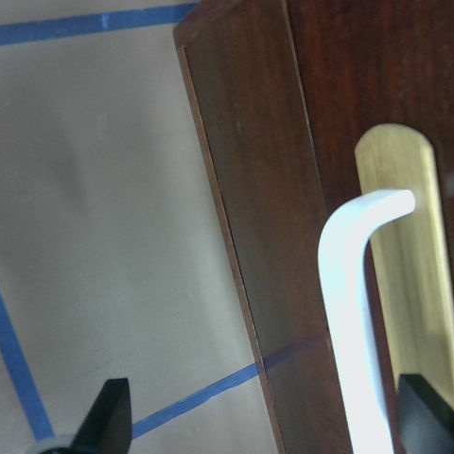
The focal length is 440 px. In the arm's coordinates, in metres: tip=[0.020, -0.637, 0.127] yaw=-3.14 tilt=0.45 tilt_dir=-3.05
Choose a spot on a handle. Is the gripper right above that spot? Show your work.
Handle: at (347, 313)
Spot straight below the gripper: (159, 308)
Gap right in the picture ~ 0.011 m
Gap up in the picture ~ 0.034 m
Picture right, in the arm's axes = (cos(yaw), sin(yaw)) = (cos(-3.14), sin(-3.14)) = (-1.000, -0.002)
Picture up, in the arm's axes = (-sin(yaw), cos(yaw)) = (0.002, -1.000)
Move = gap right * picture right + gap up * picture up = 0.011 * (-1.000, -0.002) + 0.034 * (0.002, -1.000) = (-0.011, -0.034) m
Target = tip + move = (0.020, -0.637) + (-0.011, -0.034) = (0.009, -0.671) m
Length of the move = sqrt((-0.011)**2 + (-0.034)**2) = 0.036 m
Lined up (within 0.02 m)? 0.036 >= 0.02, so no
